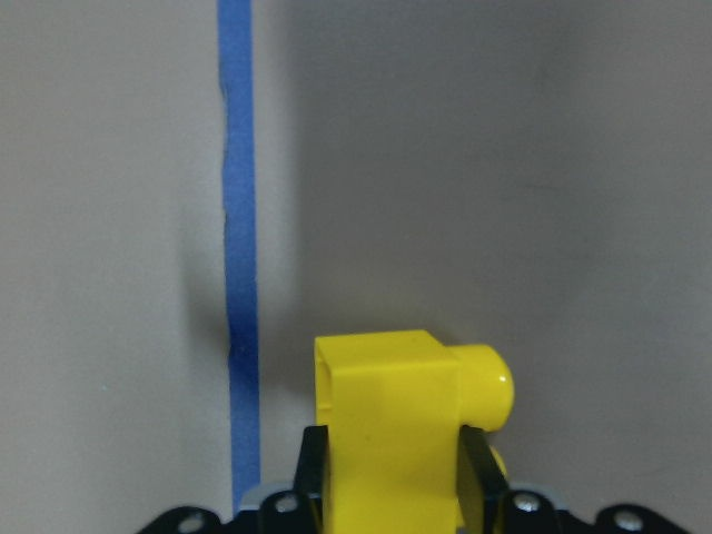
Between the yellow block at (389,424) and the spot at pixel (584,231), which is nearer the lens? Answer: The yellow block at (389,424) is nearer the lens.
